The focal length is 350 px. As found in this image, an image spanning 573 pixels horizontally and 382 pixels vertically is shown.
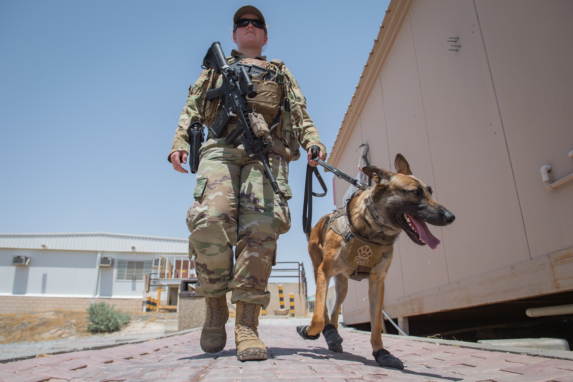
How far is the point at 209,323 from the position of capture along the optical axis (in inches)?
101

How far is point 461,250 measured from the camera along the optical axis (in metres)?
3.94

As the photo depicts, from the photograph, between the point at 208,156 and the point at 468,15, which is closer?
the point at 208,156

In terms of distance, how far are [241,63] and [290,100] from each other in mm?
536

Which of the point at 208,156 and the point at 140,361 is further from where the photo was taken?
the point at 208,156

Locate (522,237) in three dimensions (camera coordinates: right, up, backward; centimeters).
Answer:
(204, -40, -299)

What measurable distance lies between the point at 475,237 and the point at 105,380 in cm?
354

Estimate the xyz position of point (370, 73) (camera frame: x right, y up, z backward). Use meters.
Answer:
(1.60, 2.25, -6.62)

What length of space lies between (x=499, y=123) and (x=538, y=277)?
4.59 ft

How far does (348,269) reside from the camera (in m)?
2.85

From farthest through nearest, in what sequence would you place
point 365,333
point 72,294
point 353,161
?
1. point 72,294
2. point 353,161
3. point 365,333

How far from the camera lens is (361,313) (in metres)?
7.23

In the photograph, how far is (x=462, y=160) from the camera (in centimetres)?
388

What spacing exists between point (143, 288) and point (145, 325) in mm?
12844

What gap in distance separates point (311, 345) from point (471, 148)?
2662 mm

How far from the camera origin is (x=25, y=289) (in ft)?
83.7

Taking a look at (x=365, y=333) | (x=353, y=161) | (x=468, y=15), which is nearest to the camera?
(x=468, y=15)

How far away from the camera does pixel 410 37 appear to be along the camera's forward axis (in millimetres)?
5160

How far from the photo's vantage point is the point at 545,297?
3.34 meters

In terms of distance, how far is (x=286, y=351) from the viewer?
2625 mm

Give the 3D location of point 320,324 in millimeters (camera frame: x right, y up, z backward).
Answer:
(250, -985, -2555)

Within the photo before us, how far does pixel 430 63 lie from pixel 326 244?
10.1 feet

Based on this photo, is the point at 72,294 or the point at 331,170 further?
the point at 72,294
